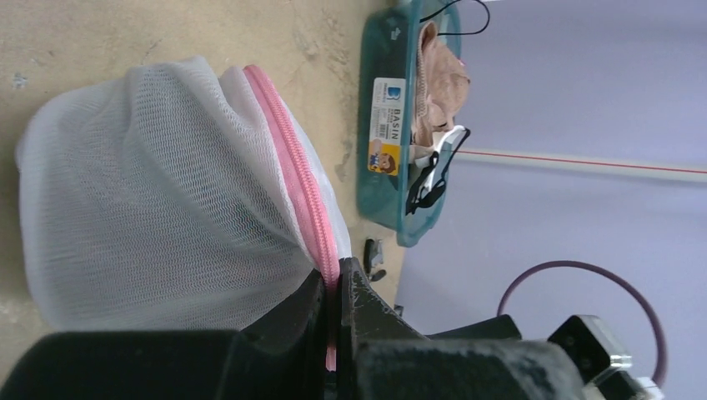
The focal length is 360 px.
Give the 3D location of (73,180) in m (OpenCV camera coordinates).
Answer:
(-0.121, -0.010, 0.151)

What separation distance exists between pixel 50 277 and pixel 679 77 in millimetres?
920

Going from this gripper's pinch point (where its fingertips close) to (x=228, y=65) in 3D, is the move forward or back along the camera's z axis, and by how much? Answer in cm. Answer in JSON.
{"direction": "forward", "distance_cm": 14.2}

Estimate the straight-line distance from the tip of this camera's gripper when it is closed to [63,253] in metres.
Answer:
0.117

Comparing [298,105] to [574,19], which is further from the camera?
[574,19]

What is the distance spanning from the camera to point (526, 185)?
743 mm

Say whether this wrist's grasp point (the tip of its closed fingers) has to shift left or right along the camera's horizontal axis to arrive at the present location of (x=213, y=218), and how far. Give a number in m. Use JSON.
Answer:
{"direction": "left", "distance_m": 0.048}

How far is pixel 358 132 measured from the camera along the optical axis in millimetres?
508

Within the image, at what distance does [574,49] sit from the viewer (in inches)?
28.86

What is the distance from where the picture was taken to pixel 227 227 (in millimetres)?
139

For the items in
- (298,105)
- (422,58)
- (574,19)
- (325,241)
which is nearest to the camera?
(325,241)

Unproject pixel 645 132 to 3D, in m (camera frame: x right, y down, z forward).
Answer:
(0.540, -0.133, 0.666)

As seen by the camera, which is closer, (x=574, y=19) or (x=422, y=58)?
(x=422, y=58)

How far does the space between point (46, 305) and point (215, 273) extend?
7.6 centimetres

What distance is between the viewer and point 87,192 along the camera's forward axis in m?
0.149

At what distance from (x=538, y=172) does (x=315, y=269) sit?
727mm

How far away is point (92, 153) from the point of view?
15.0 cm

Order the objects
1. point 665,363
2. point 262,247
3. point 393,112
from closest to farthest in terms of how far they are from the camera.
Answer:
point 262,247
point 393,112
point 665,363

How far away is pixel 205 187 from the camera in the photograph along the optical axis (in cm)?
13.6

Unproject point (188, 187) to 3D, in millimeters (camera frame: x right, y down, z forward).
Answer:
(-66, -6, 138)

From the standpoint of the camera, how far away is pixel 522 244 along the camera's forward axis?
734mm

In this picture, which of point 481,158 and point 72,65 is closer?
point 72,65

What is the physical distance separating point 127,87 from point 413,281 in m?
0.741

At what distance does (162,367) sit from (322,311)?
70 mm

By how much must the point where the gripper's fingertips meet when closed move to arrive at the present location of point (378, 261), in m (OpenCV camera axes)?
(0.042, 0.077, 0.487)

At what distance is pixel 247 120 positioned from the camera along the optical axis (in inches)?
5.06

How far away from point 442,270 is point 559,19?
0.591 meters
